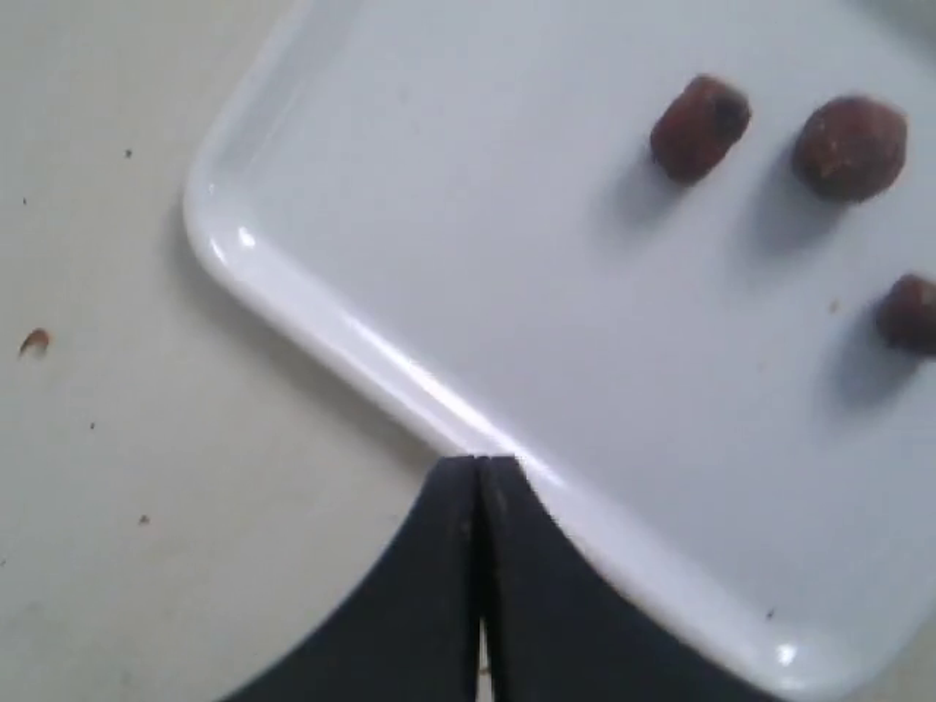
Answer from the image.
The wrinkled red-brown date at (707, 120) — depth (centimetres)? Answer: 19.8
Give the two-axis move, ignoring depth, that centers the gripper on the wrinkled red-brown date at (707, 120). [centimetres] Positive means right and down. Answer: +6.4, -5.3
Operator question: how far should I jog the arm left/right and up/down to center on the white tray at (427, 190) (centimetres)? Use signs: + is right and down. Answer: -1.4, -3.0
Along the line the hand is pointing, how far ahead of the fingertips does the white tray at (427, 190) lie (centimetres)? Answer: 12.6
